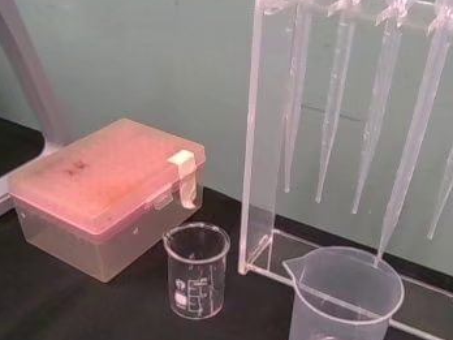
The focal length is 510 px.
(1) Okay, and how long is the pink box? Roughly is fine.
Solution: 14 cm
